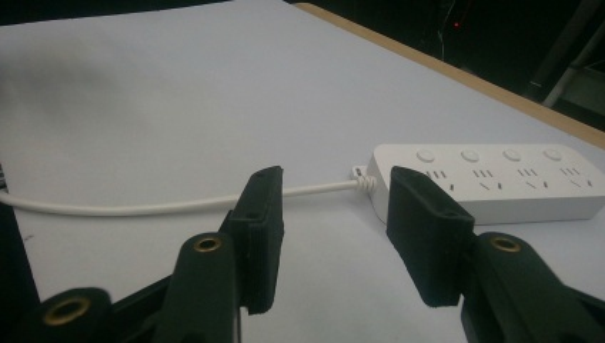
Q: Point to a white power strip. Answer "N/A" if you can't see it.
A: (x=491, y=180)
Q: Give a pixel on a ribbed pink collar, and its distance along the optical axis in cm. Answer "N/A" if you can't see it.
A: N/A
Q: how far between the surface at (x=310, y=26) and the surface at (x=287, y=43)
A rough figure will do. Reply in plain English.
A: Just about 10 cm.
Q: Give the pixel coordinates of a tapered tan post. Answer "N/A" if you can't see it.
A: N/A
